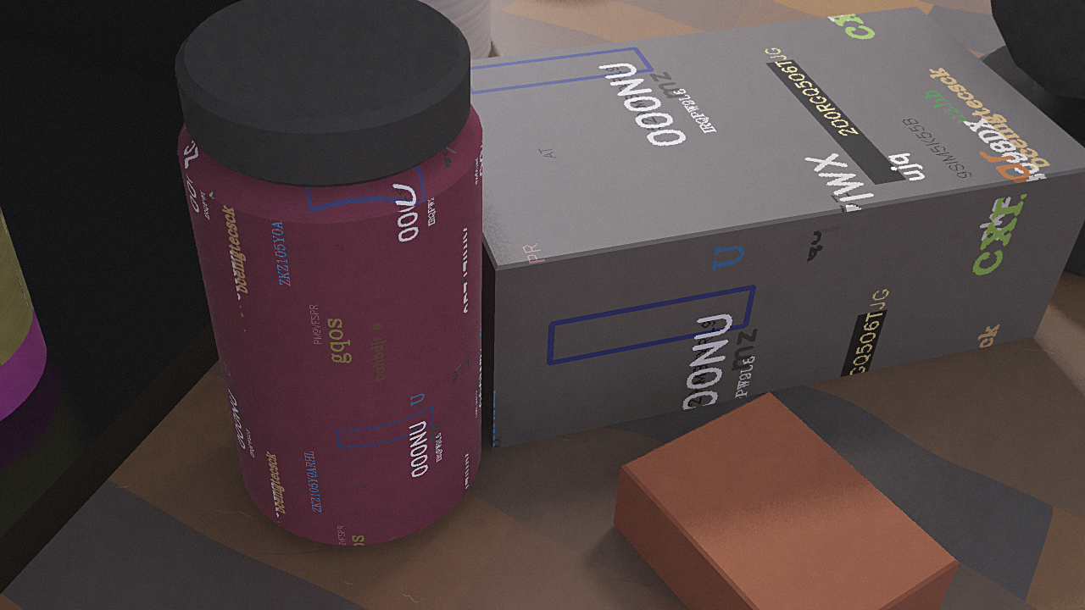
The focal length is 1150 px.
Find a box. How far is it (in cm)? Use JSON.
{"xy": [754, 215], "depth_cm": 28.7}
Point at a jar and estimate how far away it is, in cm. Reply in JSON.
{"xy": [340, 256], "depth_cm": 21.9}
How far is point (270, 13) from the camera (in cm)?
23.2
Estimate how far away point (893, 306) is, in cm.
32.1
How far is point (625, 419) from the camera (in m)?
0.317
